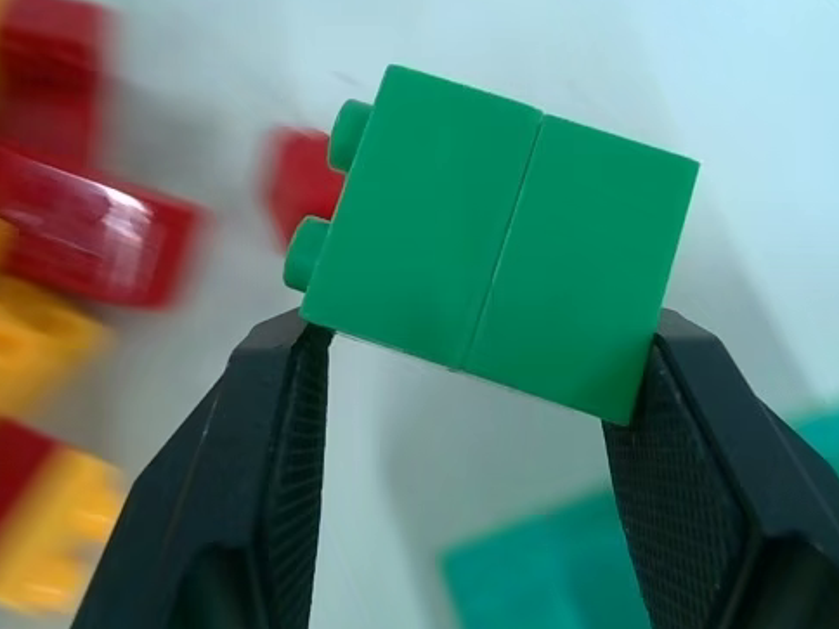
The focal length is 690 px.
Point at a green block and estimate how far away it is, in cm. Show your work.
Pixel: (567, 324)
Edge pixels: (545, 397), (627, 140)
Size in the image = √((627 - 545)² + (397 - 140)²) = 270 px
Actual size ≈ 3.3 cm
Distance from the camera = focal length × actual size / size in the image = 690 × 3.3 / 270 = 8.4 cm
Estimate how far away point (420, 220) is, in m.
0.081
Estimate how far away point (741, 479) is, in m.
0.061
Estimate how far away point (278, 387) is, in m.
0.071
